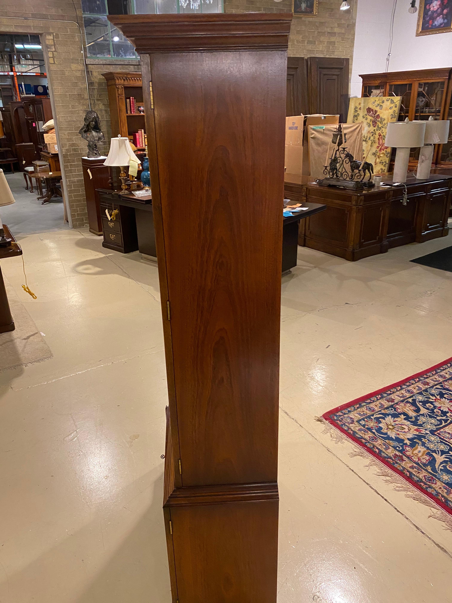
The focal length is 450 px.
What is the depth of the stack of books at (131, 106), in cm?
691.8
